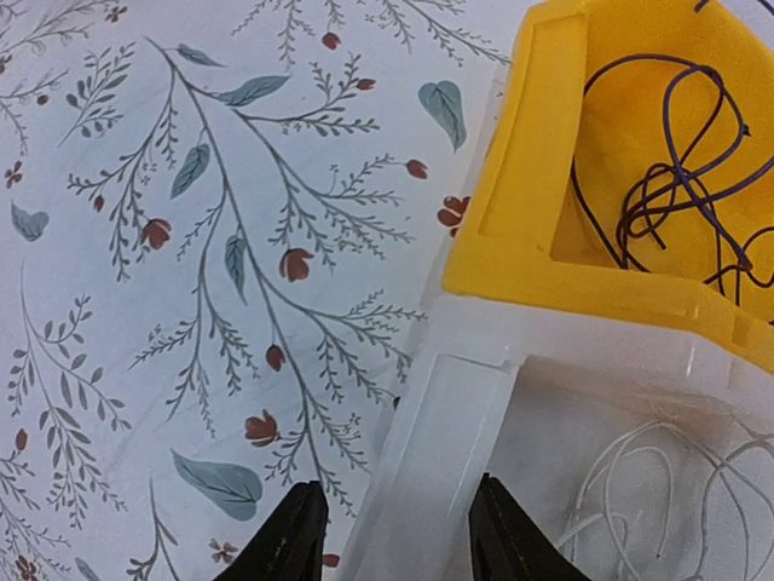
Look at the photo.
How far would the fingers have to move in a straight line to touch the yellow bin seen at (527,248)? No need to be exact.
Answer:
The yellow bin is 71 millimetres away.
